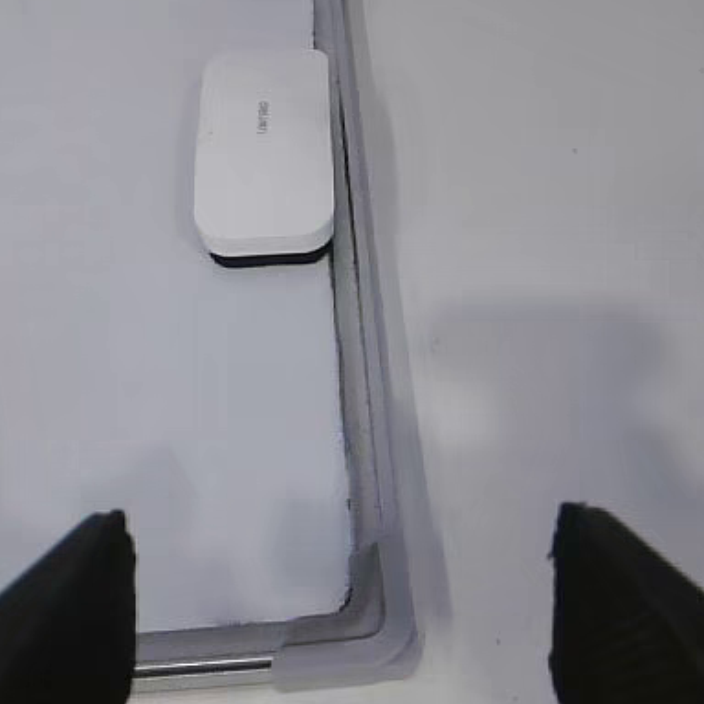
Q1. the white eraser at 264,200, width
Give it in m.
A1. 0.060 m

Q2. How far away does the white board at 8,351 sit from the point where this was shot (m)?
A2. 0.379 m

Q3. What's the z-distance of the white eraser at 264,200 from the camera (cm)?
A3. 38.8 cm

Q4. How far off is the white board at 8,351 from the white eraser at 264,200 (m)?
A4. 0.125 m

